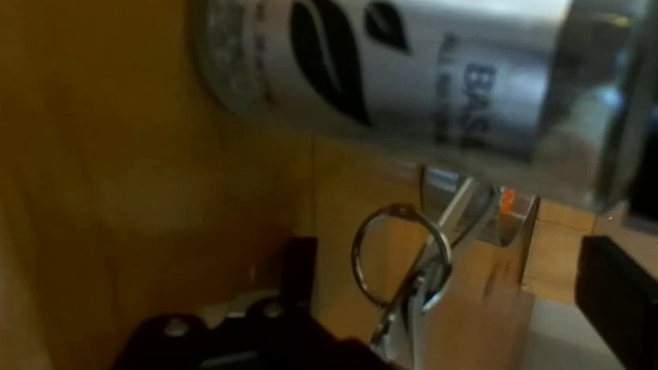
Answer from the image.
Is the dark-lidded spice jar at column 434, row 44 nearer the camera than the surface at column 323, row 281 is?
Yep
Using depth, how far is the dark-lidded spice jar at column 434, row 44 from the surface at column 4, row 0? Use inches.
Around 2.4 inches
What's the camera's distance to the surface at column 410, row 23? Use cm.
Around 8.4 centimetres
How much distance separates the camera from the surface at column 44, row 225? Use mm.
Around 98 millimetres
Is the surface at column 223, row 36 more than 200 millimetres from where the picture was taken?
Nope
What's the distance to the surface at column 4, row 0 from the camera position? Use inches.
Around 3.2 inches
